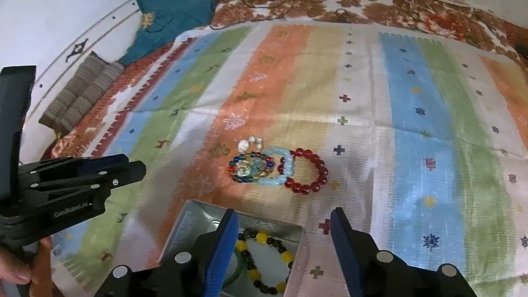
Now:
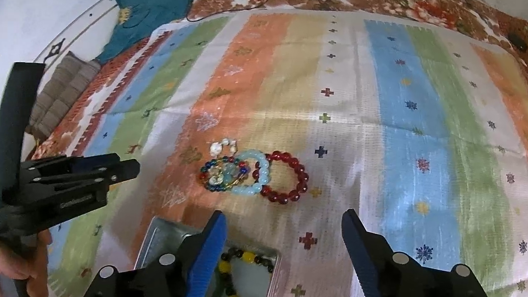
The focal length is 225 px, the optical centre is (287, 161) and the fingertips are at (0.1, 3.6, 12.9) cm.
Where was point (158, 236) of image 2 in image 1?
[189, 219]
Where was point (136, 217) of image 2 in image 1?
[165, 205]
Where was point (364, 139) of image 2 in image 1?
[377, 139]
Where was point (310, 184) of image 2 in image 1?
[329, 177]
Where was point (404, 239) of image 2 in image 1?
[413, 228]
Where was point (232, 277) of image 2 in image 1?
[251, 255]
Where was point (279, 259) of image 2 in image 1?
[301, 242]
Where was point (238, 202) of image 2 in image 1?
[263, 193]
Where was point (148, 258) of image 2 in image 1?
[177, 241]
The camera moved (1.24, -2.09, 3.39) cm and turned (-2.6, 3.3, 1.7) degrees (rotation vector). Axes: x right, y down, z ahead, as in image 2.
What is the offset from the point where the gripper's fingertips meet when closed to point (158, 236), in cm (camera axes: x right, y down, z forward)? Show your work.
Same point in image 1: (189, 219)
Lens distortion: too large to triangulate
Depth by eye ≈ 20.0 cm
Right of the camera ≈ -13.7 cm
Down from the camera ≈ 8.0 cm
From the fingertips = (right, down, depth) − fingertips = (-13.7, 8.0, 20.0) − (0.1, 3.6, 12.9) = (-13.8, 4.4, 7.1) cm
Is that point where the fingertips would close? no
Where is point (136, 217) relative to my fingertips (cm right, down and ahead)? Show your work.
Same point in image 1: (165, 205)
Lens distortion: too large to triangulate
Depth by eye ≈ 26.3 cm
Right of the camera ≈ -21.8 cm
Down from the camera ≈ 8.2 cm
From the fingertips = (right, down, depth) − fingertips = (-21.8, 8.2, 26.3) − (0.1, 3.6, 12.9) = (-21.9, 4.6, 13.4) cm
Is that point where the fingertips would close? no
